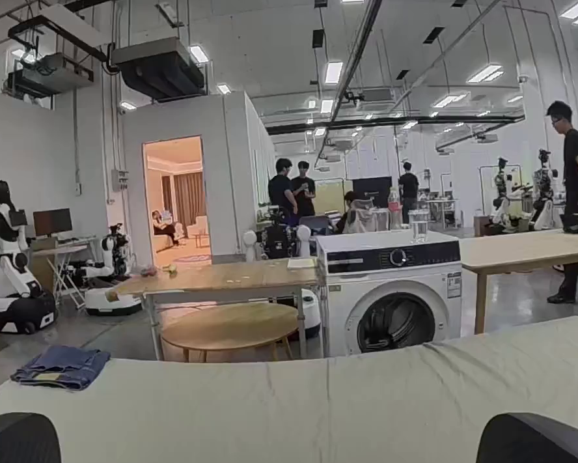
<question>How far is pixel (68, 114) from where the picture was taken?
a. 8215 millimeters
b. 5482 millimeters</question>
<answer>b. 5482 millimeters</answer>
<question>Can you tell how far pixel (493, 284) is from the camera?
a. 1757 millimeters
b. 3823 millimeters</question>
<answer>b. 3823 millimeters</answer>
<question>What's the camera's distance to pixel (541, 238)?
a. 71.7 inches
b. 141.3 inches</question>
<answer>a. 71.7 inches</answer>
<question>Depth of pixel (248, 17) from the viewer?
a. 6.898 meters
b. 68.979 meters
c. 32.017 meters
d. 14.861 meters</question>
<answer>a. 6.898 meters</answer>
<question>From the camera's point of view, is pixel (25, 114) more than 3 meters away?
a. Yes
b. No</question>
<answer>a. Yes</answer>
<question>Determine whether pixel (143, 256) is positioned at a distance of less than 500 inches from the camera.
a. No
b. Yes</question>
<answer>b. Yes</answer>
